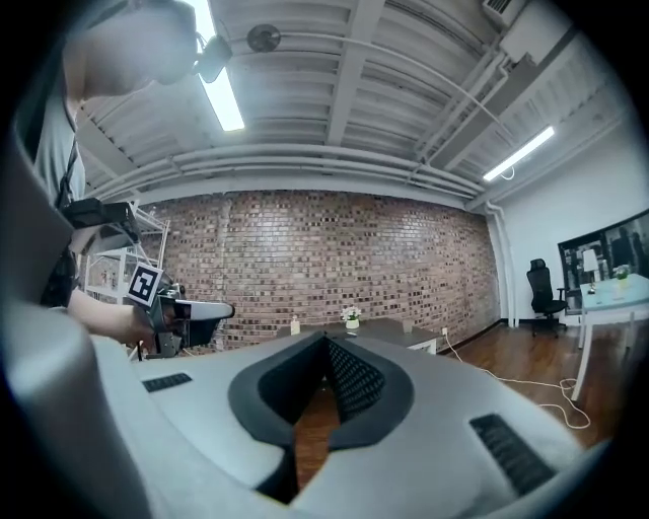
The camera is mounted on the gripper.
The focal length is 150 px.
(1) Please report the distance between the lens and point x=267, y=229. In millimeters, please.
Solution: 1701
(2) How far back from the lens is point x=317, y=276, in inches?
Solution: 65.7
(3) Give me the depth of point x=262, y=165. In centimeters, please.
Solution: 159.0
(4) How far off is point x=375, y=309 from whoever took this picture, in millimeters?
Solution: 1677
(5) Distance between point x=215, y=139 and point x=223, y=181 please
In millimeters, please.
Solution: 594
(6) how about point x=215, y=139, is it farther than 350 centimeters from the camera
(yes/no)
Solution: No
